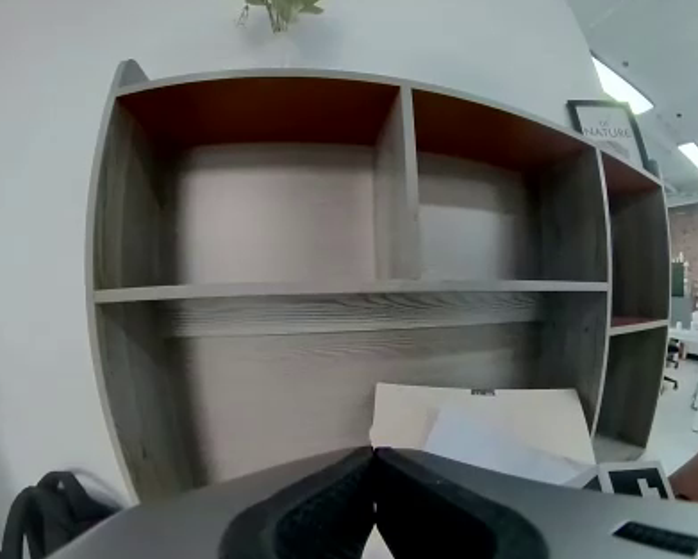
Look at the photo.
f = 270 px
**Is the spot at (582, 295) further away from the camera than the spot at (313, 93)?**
yep

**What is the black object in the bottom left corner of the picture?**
It looks like a black bag with a strap.

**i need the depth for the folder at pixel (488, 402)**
33.0 centimeters

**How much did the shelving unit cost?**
I can't tell the shelving unit's price from the photo.

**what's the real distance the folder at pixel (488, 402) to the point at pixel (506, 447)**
7.0 centimeters

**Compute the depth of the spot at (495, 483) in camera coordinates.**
6.1 centimeters

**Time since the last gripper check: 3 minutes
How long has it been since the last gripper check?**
It has been 3 minutes since the last gripper check.

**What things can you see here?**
I can see a grey wooden shelving unit, some green leaves, a framed sign, a folder with papers, a black-and-white marker card, a black bag and ceiling lights.

